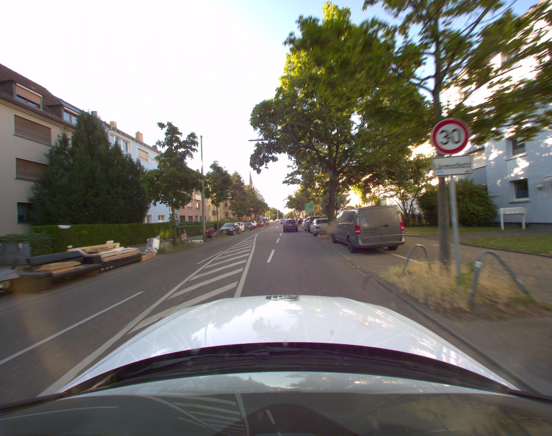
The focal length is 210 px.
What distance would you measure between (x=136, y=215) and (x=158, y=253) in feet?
27.2

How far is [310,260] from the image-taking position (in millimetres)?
7382

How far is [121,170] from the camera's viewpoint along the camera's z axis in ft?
53.1

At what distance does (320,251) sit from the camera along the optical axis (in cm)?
918

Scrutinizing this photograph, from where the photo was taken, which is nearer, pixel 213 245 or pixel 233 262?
pixel 233 262

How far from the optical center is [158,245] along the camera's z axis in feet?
37.8

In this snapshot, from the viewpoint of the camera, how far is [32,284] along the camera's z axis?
554 cm

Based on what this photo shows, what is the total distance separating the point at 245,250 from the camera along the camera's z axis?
10.5 metres

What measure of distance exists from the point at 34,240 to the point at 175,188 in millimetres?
6549

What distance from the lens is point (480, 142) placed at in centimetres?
438

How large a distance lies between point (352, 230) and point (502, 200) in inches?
532

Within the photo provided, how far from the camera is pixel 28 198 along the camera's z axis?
14.7 metres

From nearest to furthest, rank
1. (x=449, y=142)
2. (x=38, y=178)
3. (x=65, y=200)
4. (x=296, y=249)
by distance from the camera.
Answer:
(x=449, y=142), (x=296, y=249), (x=65, y=200), (x=38, y=178)

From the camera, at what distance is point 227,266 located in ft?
22.2

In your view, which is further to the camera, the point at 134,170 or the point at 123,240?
the point at 134,170

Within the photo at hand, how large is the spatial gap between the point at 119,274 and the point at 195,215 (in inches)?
1413

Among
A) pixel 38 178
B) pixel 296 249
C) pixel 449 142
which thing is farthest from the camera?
pixel 38 178

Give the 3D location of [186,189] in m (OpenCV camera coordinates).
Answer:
(-6.69, -1.92, 14.70)

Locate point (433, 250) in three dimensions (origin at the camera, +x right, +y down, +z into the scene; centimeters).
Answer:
(581, 124, 779)

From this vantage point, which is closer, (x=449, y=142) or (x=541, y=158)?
(x=449, y=142)

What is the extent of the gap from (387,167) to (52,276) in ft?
45.1

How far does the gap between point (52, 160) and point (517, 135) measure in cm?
2402

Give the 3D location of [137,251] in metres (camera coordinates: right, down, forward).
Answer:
(-6.52, 1.56, 9.44)
